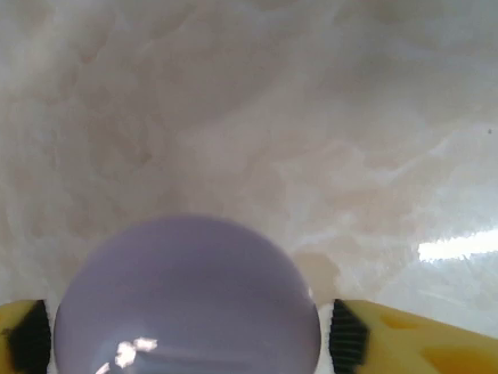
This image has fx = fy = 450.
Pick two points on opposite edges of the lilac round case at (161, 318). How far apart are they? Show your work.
Real size ≈ 5.0 cm
Edges: (56, 318), (318, 318)
Size in the image = 318 − 56 = 262 px
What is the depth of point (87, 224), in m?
0.222
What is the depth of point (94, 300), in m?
0.082
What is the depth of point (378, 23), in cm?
11.1
